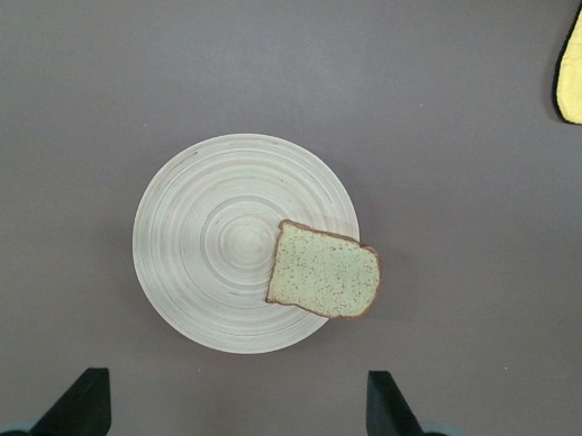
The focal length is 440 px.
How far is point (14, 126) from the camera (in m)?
0.579
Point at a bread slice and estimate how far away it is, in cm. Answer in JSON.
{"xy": [326, 273], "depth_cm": 56.9}
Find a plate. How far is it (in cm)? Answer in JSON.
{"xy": [214, 206], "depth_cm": 59.0}
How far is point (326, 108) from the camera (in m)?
0.583
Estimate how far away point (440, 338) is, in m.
0.639
